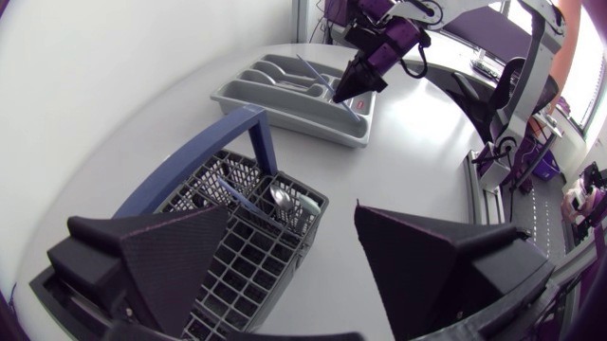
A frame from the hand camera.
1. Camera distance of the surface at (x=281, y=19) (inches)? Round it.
42
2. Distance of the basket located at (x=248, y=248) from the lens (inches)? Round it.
7
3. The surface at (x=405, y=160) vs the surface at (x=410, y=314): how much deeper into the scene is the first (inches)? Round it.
14
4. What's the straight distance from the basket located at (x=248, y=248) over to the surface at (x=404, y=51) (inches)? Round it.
14
